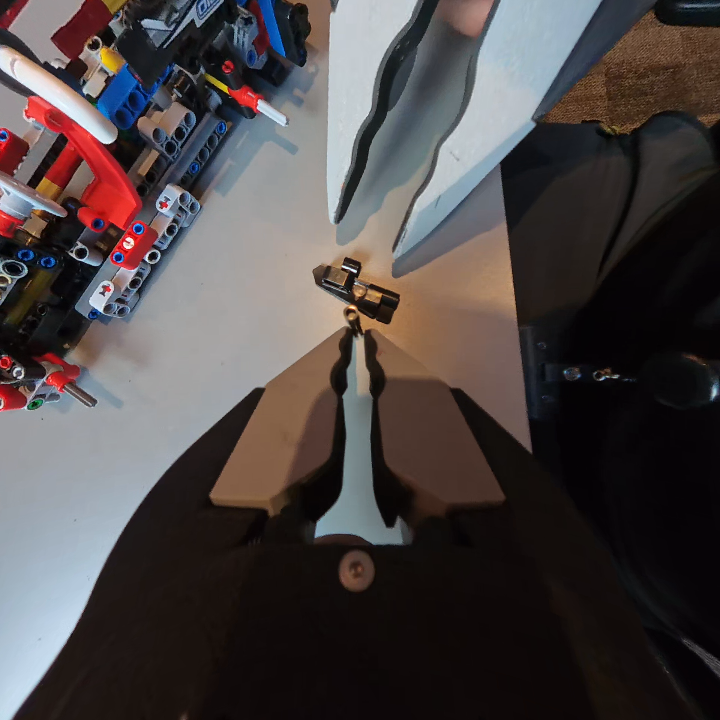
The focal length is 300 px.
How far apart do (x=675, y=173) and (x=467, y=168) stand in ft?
0.83

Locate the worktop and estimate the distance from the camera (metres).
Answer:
[233, 350], 0.158 metres

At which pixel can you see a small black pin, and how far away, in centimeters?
(352, 315), 15.2 centimeters

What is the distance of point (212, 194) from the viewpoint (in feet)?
0.53

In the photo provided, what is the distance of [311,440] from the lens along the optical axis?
0.08m

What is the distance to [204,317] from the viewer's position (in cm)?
15.9

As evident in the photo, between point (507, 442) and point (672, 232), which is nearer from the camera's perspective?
point (507, 442)

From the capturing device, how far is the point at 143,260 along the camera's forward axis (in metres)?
0.15

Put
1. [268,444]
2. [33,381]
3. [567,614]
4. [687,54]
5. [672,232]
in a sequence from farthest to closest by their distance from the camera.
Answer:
[687,54]
[672,232]
[33,381]
[268,444]
[567,614]

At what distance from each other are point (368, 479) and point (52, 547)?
0.17m

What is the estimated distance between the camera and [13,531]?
16.1 centimetres

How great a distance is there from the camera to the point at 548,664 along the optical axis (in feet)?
0.13

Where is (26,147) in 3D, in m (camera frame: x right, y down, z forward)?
(-0.165, -0.105, 0.149)

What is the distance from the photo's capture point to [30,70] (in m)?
0.10

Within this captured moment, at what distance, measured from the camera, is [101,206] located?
0.14 m

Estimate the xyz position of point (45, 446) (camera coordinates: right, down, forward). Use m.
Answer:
(-0.168, 0.046, 0.161)

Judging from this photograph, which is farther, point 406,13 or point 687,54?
point 687,54

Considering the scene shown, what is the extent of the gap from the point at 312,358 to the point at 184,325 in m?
0.09

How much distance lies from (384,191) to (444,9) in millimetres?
77
